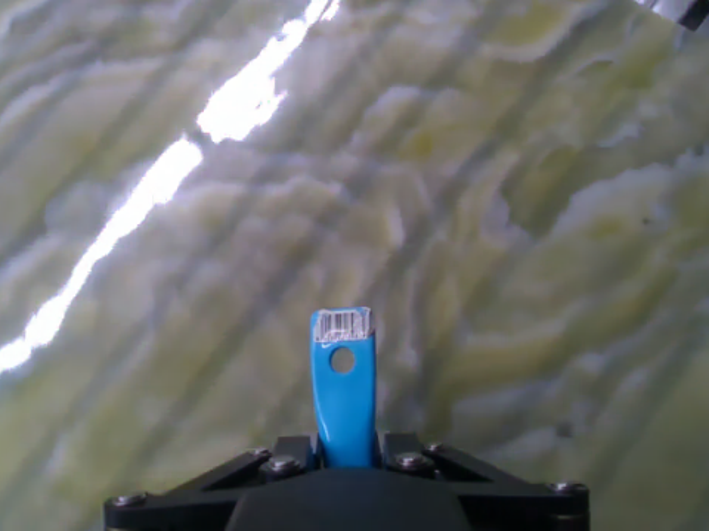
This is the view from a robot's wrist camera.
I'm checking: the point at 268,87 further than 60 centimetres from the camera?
Nope.
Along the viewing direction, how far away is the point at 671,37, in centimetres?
30.9 centimetres.
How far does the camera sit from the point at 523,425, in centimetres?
27.9 centimetres.
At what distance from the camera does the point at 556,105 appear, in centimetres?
30.9 centimetres.
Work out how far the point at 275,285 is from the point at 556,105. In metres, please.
0.155 metres.
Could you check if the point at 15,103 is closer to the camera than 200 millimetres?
Nope.
